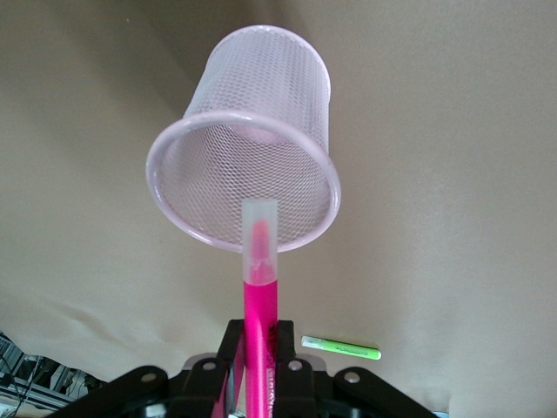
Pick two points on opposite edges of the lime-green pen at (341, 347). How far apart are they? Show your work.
Actual size ≈ 12.9 cm
Edge pixels: (302, 340), (380, 355)
Size in pixels = √((380 - 302)² + (355 - 340)²) = 79 px
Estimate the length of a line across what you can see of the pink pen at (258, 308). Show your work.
Actual size ≈ 1.4 cm
Edge pixels: (244, 308), (277, 308)
Size in pixels = 277 - 244 = 33 px
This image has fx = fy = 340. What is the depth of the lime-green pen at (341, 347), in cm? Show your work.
Depth = focal length · actual size / size in pixels = 340 · 12.9 / 79 = 55.5 cm
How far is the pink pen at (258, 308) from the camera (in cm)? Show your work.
Depth = focal length · actual size / size in pixels = 340 · 1.4 / 33 = 14.4 cm
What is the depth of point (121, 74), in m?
0.219
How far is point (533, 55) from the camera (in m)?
0.186
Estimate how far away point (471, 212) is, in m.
0.284
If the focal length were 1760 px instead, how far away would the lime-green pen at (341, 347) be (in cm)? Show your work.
Depth = focal length · actual size / size in pixels = 1760 · 12.9 / 79 = 287.4 cm
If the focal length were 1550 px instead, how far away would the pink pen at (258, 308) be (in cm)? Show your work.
Depth = focal length · actual size / size in pixels = 1550 · 1.4 / 33 = 65.8 cm
